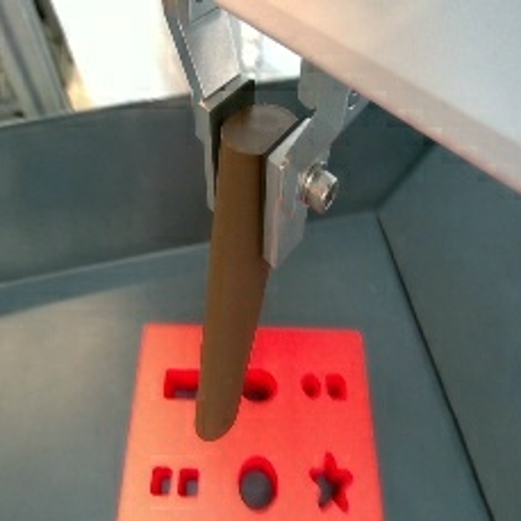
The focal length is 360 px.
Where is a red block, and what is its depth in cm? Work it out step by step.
Position in the image: (290, 492)
Opposite edges: (126, 453), (374, 453)
Apparent size = 374 − 126 = 248 px
Actual size ≈ 23.0 cm
Depth = focal length × actual size / apparent size = 360 × 23.0 / 248 = 33.4 cm
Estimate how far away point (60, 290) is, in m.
0.457
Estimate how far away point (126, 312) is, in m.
0.443
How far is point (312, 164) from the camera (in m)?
0.113
